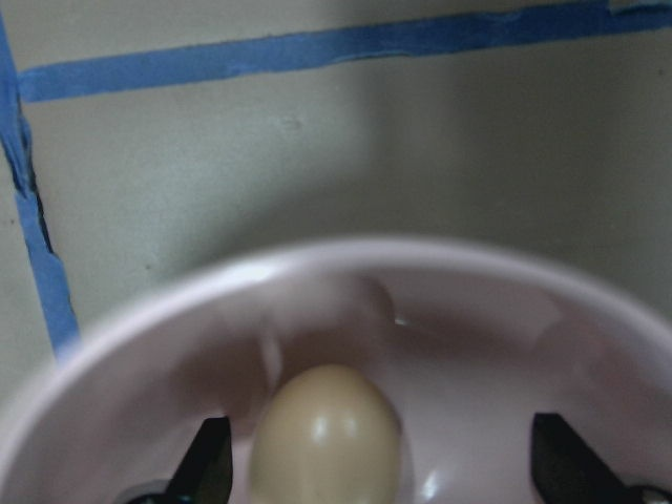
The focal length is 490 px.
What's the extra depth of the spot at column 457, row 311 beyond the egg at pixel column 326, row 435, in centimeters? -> 2.1
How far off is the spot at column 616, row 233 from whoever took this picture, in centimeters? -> 15.4
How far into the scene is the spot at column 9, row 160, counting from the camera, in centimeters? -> 14.5
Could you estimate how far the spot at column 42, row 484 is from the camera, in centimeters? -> 15.6
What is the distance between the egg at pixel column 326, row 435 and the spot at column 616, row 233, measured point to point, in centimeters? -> 10.9
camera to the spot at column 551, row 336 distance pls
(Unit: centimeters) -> 15.7
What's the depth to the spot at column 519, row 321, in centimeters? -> 15.5
